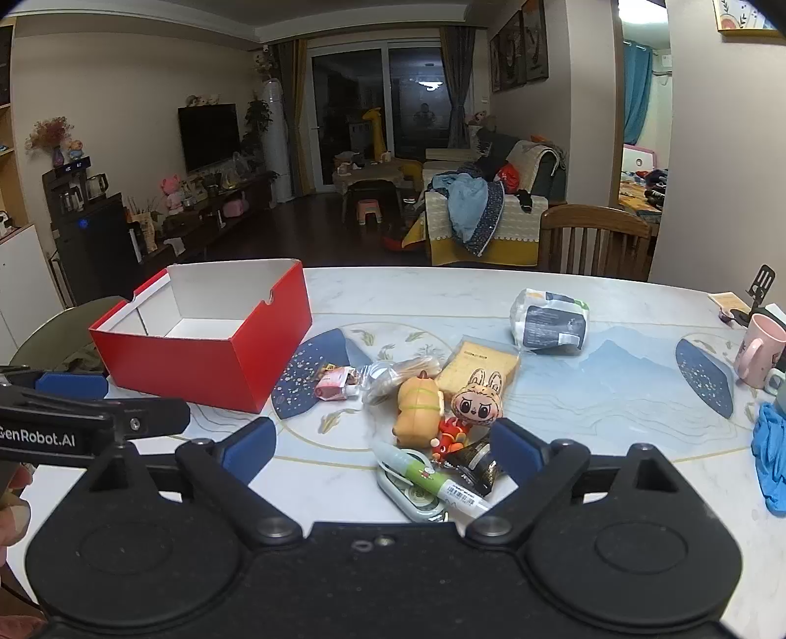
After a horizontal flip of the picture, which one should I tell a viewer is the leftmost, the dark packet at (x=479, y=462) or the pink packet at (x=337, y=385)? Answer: the dark packet
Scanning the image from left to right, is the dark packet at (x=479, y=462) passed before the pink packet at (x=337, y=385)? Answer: no
